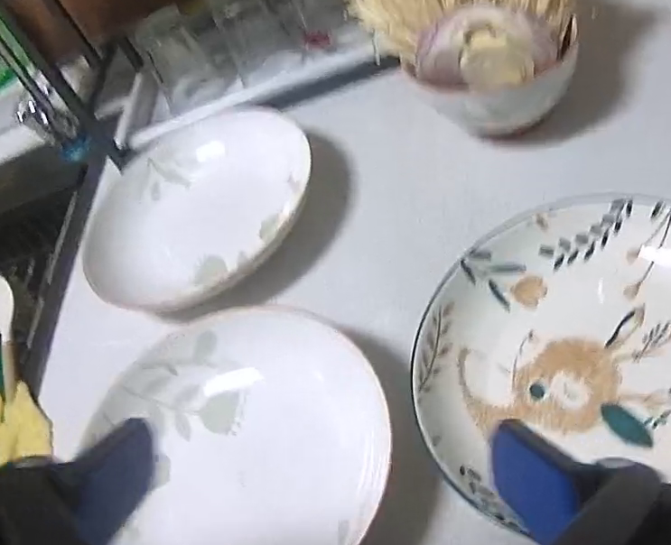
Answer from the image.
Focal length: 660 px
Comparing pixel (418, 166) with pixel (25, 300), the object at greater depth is pixel (25, 300).
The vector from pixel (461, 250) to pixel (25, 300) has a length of 455 mm.
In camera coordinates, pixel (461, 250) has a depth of 387 mm.
